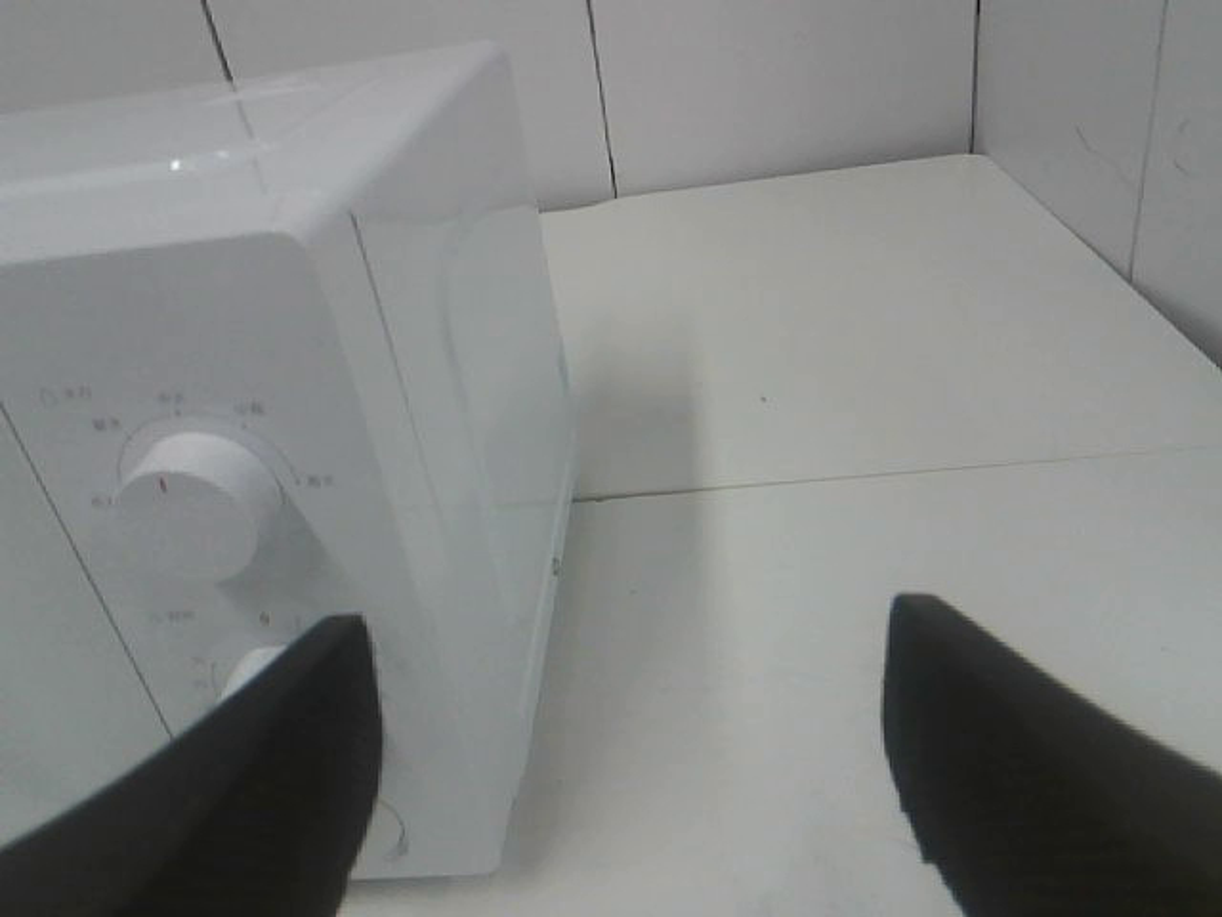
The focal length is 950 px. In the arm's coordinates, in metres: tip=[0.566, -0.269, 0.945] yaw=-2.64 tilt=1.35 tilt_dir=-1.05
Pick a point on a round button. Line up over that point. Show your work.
Round button: at (197, 501)
Going straight down, the gripper lands: below the image
Offset right in the image ≈ -0.105 m
Offset up in the image ≈ 0.109 m
Image right, in the arm's axes = (cos(yaw), sin(yaw)) = (cos(-2.64), sin(-2.64)) = (-0.877, -0.481)
Image up, in the arm's axes = (-sin(yaw), cos(yaw)) = (0.481, -0.877)
Move = offset right × image right + offset up × image up = -0.105 × (-0.877, -0.481) + 0.109 × (0.481, -0.877) = (0.145, -0.045) m
Target = tip + move = (0.566, -0.269) + (0.145, -0.045) = (0.711, -0.314) m
Distance to move = √(0.145² + (-0.045)²) = 0.152 m
Lined up before the move (within 0.02 m)? 0.152 ≥ 0.02, so no
